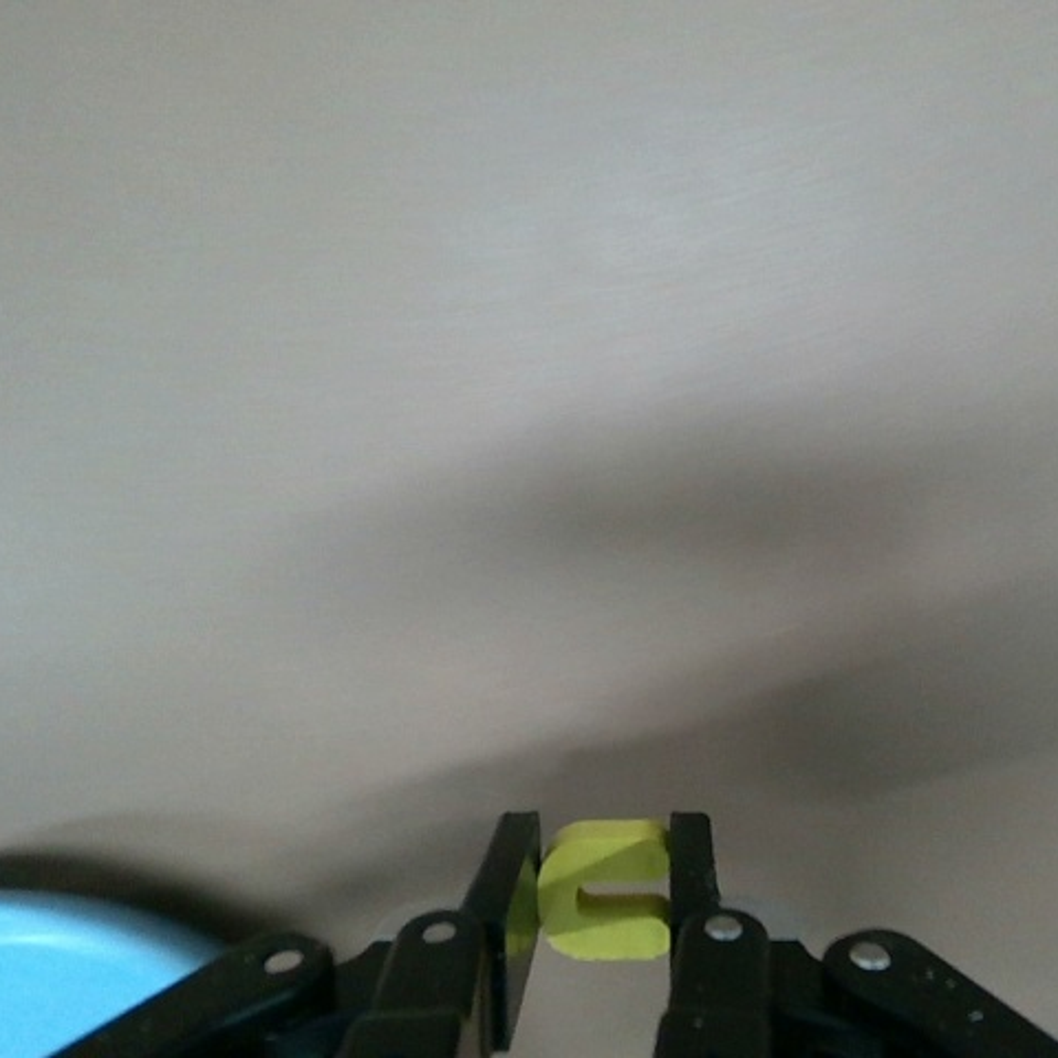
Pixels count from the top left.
| the yellow arch letter at pixel [607, 904] est. width (inches) | 0.8 |
| nearer to lens (the yellow arch letter at pixel [607, 904] / the blue plate at pixel [42, 970]) | yellow arch letter |
